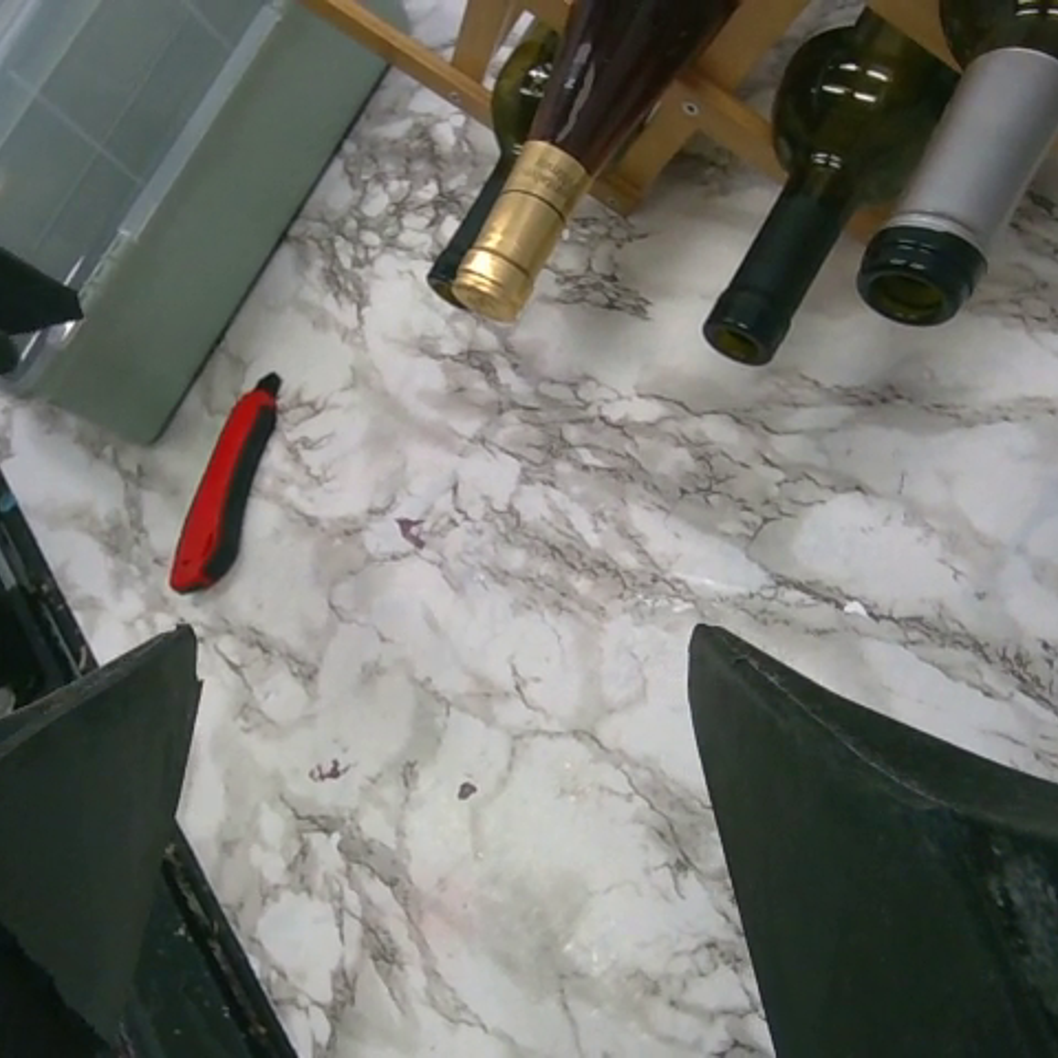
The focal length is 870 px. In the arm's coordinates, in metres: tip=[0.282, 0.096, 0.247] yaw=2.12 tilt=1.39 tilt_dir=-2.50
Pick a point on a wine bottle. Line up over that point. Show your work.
Wine bottle: pixel (622, 45)
Spot straight below the gripper: (750, 839)
Offset right in the image: about 0.031 m, ignoring height (the point only appears left of the landing spot because of the viewpoint)
Offset up in the image: about 0.258 m
Image right, in the arm's axes = (cos(yaw), sin(yaw)) = (cos(2.12), sin(2.12)) = (-0.522, 0.853)
Image up, in the arm's axes = (-sin(yaw), cos(yaw)) = (-0.853, -0.522)
Move = offset right * image right + offset up * image up = 0.031 * (-0.522, 0.853) + 0.258 * (-0.853, -0.522) = (-0.236, -0.108) m
Goal = tip + move = (0.282, 0.096) + (-0.236, -0.108) = (0.046, -0.012) m
Length of the move = sqrt((-0.236)^2 + (-0.108)^2) = 0.260 m
Lined up before the move (within 0.02 m)? 0.260 >= 0.02, so no
